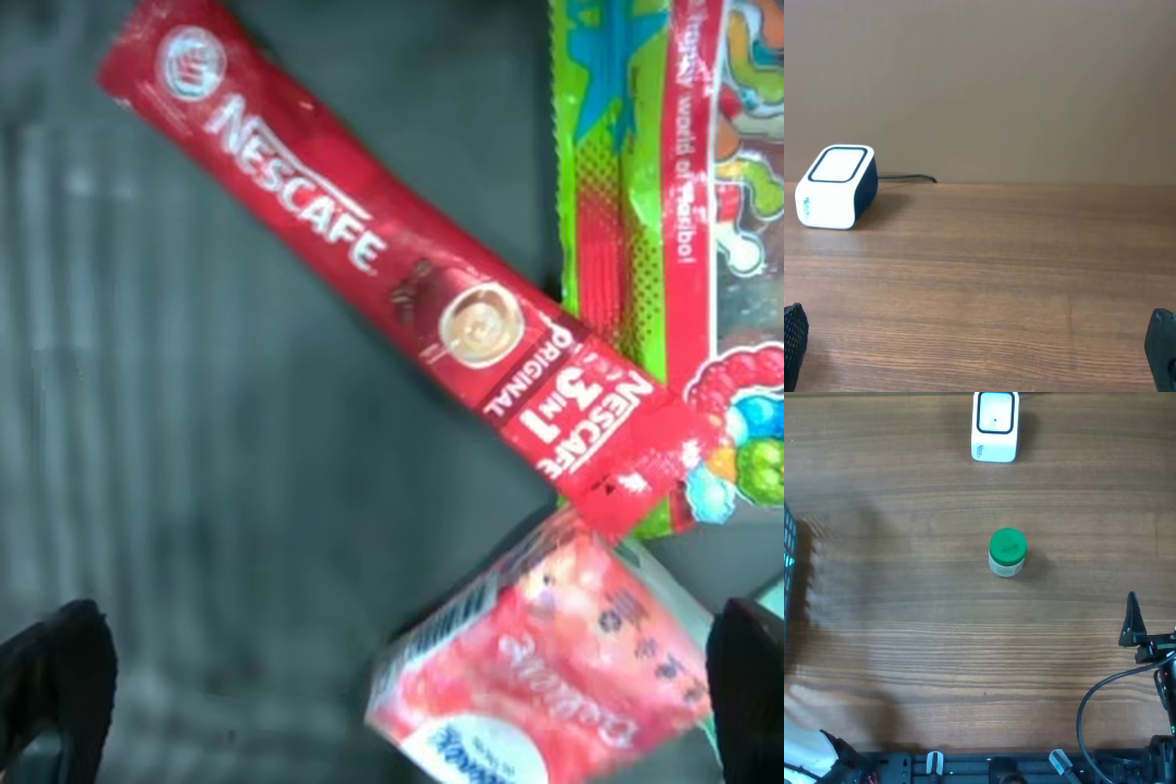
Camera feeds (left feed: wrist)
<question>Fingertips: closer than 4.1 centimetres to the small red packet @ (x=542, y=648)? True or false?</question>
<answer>False</answer>
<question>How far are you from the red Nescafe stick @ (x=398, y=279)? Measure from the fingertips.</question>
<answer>8.1 centimetres</answer>
